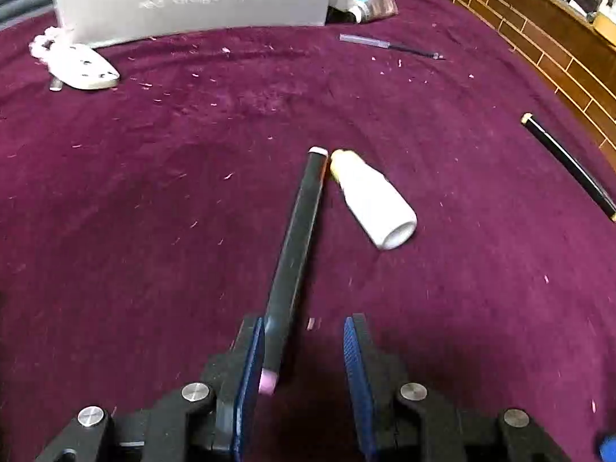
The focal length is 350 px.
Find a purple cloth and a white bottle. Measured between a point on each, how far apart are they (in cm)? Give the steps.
Purple cloth: pixel (128, 195), depth ≈ 19.8 cm
White bottle: pixel (376, 203), depth ≈ 18.5 cm
Offset in the image plane ≈ 14.8 cm
Depth offset = 19.8 − 18.5 = 1.3 cm
Straight-line distance = √(offset in the image plane² + depth offset²) = √(14.8² + 1.3²) = 14.9 cm
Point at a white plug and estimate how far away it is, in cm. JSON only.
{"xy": [86, 67], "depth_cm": 24.1}
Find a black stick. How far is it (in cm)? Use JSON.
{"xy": [299, 246], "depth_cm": 18.0}
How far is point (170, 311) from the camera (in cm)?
16.5
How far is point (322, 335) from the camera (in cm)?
16.8
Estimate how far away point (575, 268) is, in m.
0.210
